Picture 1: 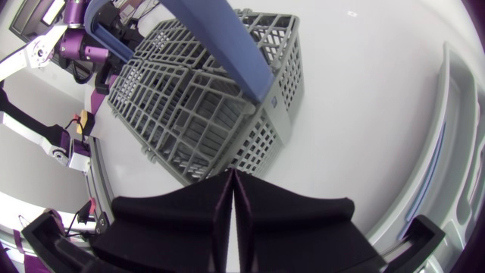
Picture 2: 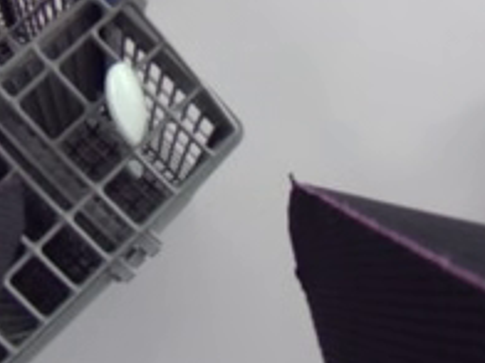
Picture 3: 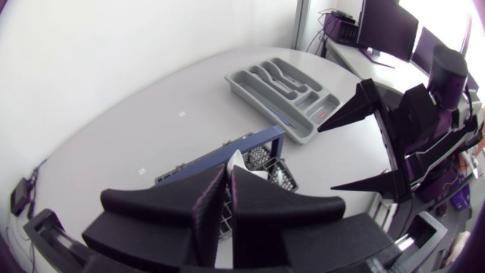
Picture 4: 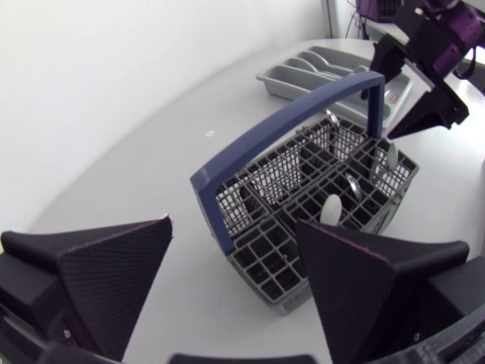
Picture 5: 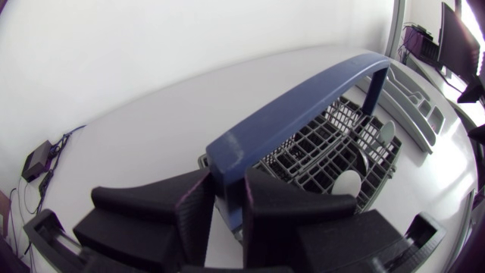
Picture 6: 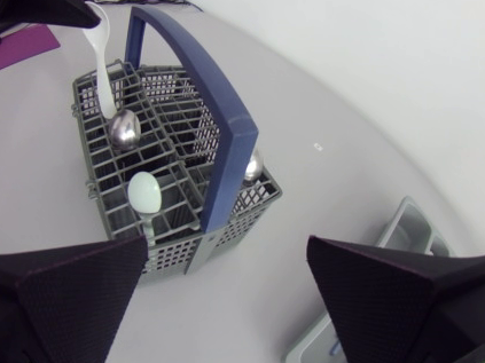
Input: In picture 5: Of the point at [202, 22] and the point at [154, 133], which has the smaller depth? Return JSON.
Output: {"answer": "point at [154, 133]"}
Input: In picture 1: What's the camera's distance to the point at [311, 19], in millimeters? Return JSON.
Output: {"answer_mm": 252}
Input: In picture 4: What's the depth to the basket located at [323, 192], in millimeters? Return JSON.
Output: {"answer_mm": 221}
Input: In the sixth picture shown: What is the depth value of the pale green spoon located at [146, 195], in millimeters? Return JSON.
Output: {"answer_mm": 148}
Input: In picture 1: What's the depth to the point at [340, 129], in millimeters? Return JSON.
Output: {"answer_mm": 178}
